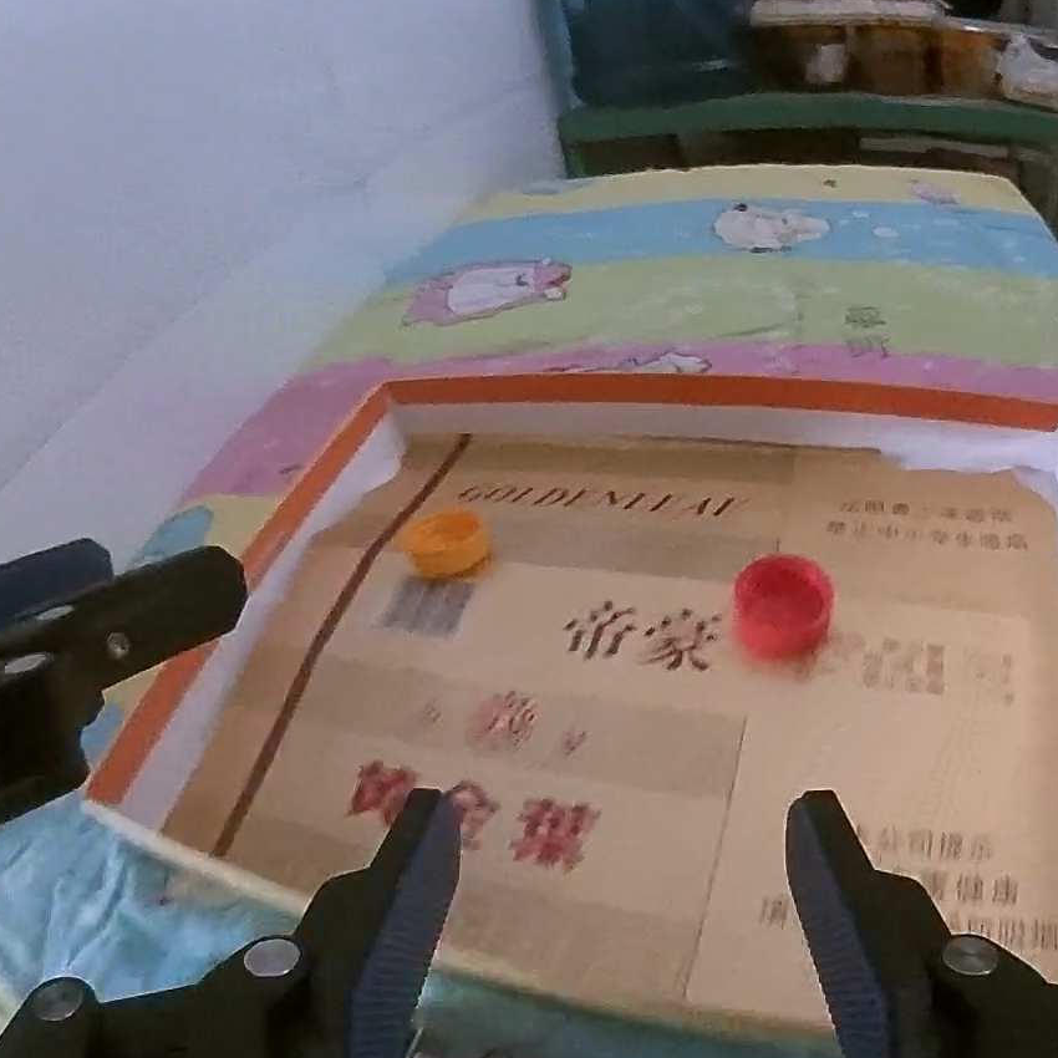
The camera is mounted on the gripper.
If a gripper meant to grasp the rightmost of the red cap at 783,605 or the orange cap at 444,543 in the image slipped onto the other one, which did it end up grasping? the orange cap
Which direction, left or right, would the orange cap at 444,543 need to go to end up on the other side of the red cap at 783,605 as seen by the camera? right
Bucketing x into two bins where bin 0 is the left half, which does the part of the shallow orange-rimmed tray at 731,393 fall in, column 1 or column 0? column 1
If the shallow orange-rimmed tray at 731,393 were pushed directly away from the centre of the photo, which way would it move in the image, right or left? right
